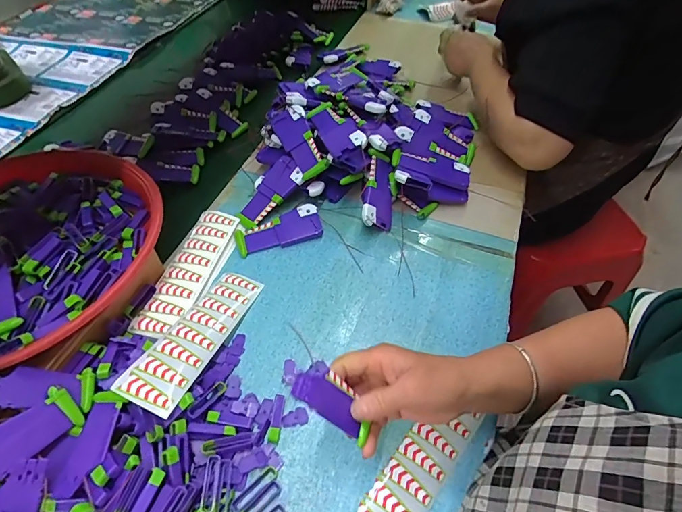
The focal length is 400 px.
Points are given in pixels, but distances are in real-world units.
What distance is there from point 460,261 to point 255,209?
295 mm

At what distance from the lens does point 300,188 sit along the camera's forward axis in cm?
57.7

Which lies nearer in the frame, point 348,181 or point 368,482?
point 368,482

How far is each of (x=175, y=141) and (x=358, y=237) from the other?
358mm

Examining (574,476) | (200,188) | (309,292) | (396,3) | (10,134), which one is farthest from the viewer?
(396,3)

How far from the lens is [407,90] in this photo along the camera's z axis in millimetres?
789

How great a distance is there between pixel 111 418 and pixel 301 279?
9.89 inches

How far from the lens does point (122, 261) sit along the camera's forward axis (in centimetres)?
44.4

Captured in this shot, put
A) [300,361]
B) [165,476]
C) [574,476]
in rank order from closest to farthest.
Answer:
1. [574,476]
2. [165,476]
3. [300,361]

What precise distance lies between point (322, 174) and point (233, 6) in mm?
896

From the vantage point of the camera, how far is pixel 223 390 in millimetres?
420

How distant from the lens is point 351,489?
14.76 inches

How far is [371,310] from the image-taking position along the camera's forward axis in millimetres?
493

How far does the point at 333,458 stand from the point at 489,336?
22.5 cm

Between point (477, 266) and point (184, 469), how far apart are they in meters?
0.407

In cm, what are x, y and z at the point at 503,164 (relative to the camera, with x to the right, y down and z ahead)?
(26.8, -15.1, 66.2)

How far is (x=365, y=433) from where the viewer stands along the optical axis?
0.338 m

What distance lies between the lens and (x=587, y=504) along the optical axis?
0.228 m

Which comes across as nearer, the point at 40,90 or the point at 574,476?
the point at 574,476

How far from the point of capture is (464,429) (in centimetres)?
40.4

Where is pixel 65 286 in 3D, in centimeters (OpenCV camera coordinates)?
(-27.8, 3.0, 40.3)

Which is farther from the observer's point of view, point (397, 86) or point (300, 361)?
point (397, 86)

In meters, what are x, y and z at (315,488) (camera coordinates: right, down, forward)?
(-0.024, 0.217, 0.376)
